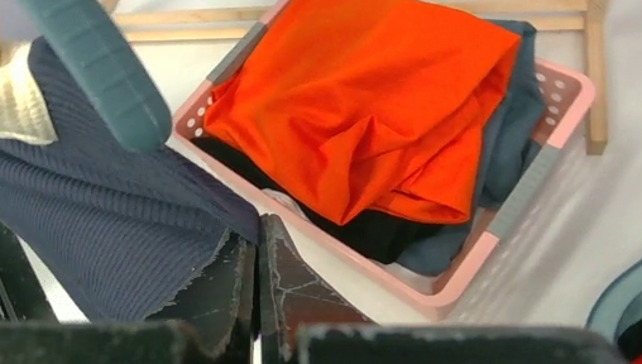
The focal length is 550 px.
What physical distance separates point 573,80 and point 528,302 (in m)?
0.169

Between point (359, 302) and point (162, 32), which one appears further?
point (162, 32)

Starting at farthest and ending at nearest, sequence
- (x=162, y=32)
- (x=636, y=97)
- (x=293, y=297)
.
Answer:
1. (x=162, y=32)
2. (x=636, y=97)
3. (x=293, y=297)

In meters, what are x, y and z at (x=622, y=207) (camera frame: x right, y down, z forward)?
(0.232, 0.020, 0.449)

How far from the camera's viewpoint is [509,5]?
52.3 cm

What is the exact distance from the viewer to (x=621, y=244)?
1.432 feet

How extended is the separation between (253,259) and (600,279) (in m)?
0.392

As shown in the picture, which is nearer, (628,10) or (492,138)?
(492,138)

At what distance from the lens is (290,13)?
0.519 metres

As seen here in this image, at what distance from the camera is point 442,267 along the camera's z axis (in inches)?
16.42

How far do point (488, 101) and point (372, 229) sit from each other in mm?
135

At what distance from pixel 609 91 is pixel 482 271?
0.199m

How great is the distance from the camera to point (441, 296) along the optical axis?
0.363m

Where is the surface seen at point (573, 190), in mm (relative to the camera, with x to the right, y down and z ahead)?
(202, 6, 464)

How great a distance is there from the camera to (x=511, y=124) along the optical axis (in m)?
0.446

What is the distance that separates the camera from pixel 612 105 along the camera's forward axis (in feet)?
1.611

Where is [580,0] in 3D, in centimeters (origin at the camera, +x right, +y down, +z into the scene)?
(22.9, -16.1, 50.3)

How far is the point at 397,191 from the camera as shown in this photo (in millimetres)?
427

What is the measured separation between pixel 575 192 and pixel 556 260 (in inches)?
2.42

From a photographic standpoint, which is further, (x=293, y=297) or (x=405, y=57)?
(x=405, y=57)

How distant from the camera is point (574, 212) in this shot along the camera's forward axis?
0.455 m

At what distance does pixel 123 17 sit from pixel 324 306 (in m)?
0.697

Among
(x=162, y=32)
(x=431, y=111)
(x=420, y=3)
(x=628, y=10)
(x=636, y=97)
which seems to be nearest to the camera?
(x=431, y=111)
